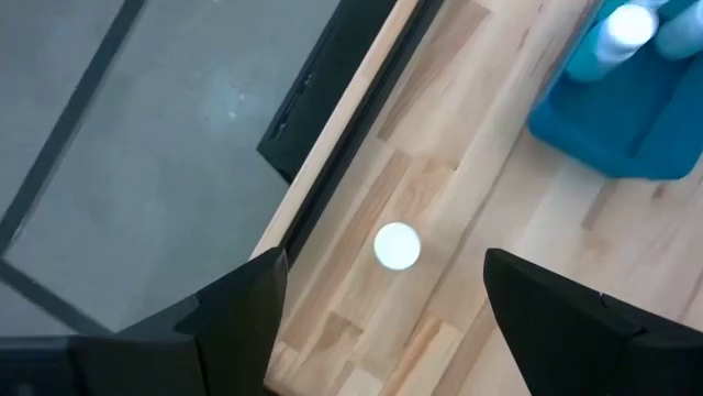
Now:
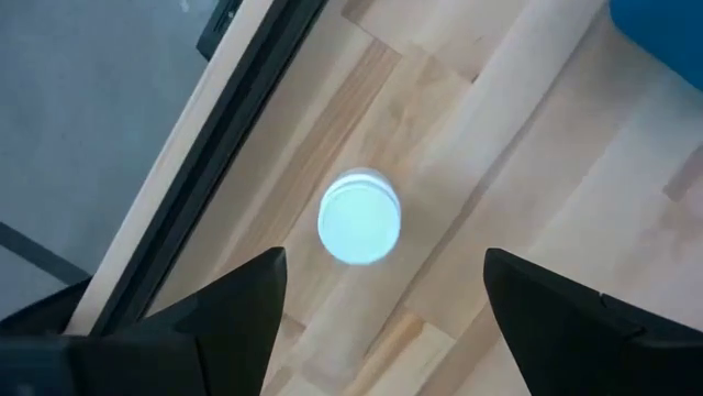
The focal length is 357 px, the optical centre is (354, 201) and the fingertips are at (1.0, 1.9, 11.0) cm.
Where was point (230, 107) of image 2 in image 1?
[321, 185]
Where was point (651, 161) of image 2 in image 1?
[569, 208]
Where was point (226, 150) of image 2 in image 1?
[316, 212]
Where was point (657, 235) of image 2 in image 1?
[583, 254]
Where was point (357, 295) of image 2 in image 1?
[396, 305]
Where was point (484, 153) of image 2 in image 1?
[468, 209]
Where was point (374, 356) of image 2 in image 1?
[410, 349]
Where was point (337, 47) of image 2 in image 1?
[375, 155]
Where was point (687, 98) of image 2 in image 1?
[583, 171]
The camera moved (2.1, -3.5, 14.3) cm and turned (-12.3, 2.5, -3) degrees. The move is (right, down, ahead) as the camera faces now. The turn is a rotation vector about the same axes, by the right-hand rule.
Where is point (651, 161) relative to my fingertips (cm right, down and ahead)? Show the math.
In image 1: (569, 208)
Lens distortion: small
With the camera's turn undone = (569, 208) rotated by (12.3, -2.5, 3) degrees = (553, 142)
Parallax in x = 553 - 651 = -98 px
Pixels from centre = 553 - 354 = 199 px
Depth = (focal length · move right - pixels from centre · move ahead) / parallax = (357 · 2.1 - 199 · 14.3) / (-98) = (749.7 - 2845.7) / (-98) = -2096 / (-98) = 21.4 cm
Right of the camera ≈ 18.1 cm
Down from the camera ≈ -2.5 cm
From the fingertips = (right, down, depth) - fingertips = (18.1, -2.5, 21.4) - (1.0, 1.9, 11.0) = (17.1, -4.4, 10.4) cm
Is that point where the fingertips would close? no
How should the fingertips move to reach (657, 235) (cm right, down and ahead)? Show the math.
In image 1: (583, 254)
Lens distortion: small
With the camera's turn undone = (583, 254) rotated by (12.3, -2.5, 3) degrees = (558, 188)
Parallax in x = 558 - 657 = -99 px
Pixels from centre = 558 - 354 = 204 px
Depth = (focal length · move right - pixels from centre · move ahead) / parallax = (357 · 2.1 - 204 · 14.3) / (-99) = (749.7 - 2917.2) / (-99) = -2167.5 / (-99) = 21.9 cm
Right of the camera ≈ 18.8 cm
Down from the camera ≈ 2.1 cm
From the fingertips = (right, down, depth) - fingertips = (18.8, 2.1, 21.9) - (1.0, 1.9, 11.0) = (17.8, 0.2, 10.9) cm
Is that point where the fingertips would close? no
